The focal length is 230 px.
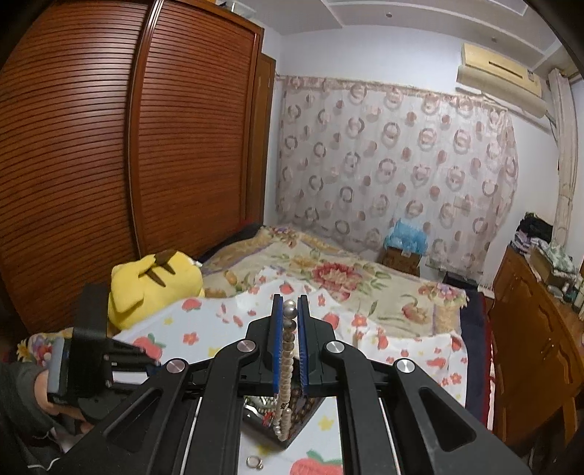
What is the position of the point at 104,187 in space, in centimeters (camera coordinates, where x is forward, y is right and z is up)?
(65.1, -74.0, 20.9)

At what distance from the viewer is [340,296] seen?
1033 mm

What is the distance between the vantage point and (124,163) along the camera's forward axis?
2.310 ft

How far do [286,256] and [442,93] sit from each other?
72.79 inches

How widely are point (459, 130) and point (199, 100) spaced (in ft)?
6.183

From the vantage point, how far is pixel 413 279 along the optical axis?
1.170 meters

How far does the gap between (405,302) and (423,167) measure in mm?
1231

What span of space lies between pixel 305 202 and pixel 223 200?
1.168 m

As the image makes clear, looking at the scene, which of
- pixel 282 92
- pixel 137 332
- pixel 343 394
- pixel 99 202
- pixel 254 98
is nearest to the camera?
pixel 343 394

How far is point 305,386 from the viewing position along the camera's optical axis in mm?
64

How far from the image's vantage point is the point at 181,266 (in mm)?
752

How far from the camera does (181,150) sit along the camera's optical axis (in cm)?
90.1

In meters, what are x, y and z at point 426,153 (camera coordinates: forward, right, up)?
(1.564, 1.126, 0.713)

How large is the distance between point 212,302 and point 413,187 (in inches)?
70.85

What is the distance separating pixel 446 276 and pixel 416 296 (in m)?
0.946

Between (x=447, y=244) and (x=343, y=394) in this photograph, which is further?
(x=447, y=244)

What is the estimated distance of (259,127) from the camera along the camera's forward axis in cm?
198.1

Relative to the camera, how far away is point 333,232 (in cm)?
222.2

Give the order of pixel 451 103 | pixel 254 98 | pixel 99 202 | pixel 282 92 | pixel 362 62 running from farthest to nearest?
pixel 282 92, pixel 362 62, pixel 451 103, pixel 254 98, pixel 99 202

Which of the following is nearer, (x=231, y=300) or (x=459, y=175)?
(x=231, y=300)

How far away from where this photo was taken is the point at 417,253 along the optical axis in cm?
166.6

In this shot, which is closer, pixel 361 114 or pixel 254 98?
pixel 254 98

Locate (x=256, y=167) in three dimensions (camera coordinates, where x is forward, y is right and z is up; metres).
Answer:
(2.131, -0.345, 0.681)
